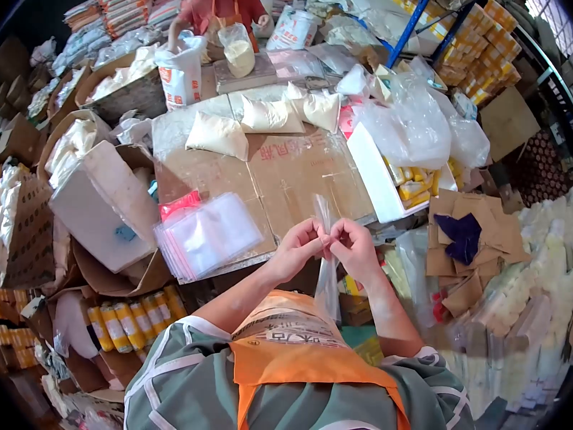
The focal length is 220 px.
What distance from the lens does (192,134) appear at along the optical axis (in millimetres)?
922

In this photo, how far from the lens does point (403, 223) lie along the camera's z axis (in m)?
1.074

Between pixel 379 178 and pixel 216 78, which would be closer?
pixel 379 178

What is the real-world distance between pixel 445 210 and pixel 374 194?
355mm

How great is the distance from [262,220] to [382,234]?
0.603m

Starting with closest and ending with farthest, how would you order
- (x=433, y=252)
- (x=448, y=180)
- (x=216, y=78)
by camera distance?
(x=433, y=252)
(x=448, y=180)
(x=216, y=78)

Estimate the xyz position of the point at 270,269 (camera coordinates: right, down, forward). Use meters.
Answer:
(-0.027, 0.091, 0.358)

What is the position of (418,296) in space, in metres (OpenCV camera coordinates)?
(0.646, 0.411, 0.891)

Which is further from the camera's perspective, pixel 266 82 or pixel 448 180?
pixel 266 82

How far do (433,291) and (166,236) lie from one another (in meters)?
1.305

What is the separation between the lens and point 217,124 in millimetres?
907

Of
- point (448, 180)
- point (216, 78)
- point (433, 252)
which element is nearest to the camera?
point (433, 252)

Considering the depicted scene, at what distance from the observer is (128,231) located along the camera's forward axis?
1.010 m

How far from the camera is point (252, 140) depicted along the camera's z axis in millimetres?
987

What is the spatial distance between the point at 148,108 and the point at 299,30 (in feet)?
4.529

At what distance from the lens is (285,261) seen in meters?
0.352

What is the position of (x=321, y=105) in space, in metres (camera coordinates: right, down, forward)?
(0.175, -0.545, 0.995)

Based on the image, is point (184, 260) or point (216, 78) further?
point (216, 78)

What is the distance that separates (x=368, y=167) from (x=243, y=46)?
0.823 m

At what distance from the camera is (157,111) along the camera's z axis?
139.7cm

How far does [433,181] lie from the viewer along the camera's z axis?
914mm

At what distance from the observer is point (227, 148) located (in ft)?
3.008

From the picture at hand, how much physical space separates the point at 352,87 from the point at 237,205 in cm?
82.4
